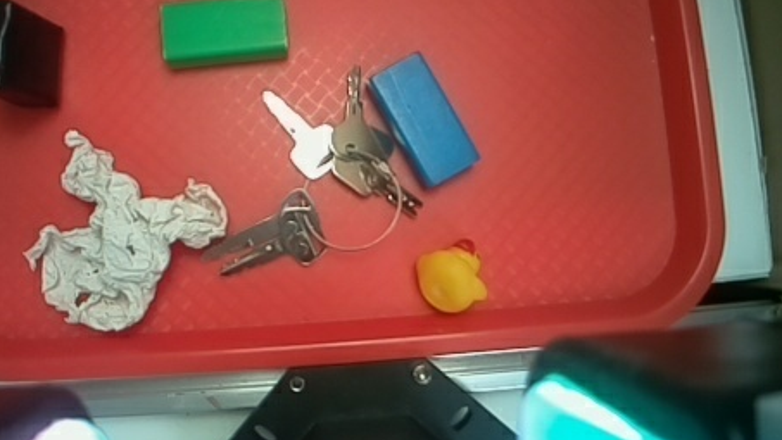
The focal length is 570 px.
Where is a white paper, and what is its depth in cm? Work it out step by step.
Location: (118, 242)
Edge pixels: (87, 326), (141, 194)
Apparent span = sqrt((141 - 87)**2 + (326 - 194)**2) = 143 px
True span ~ 7.1 cm
Depth = focal length * true span / apparent span = 570 * 7.1 / 143 = 28.3 cm
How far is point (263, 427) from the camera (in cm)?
26.5
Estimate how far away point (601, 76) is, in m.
0.304
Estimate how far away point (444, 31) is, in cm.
30.3
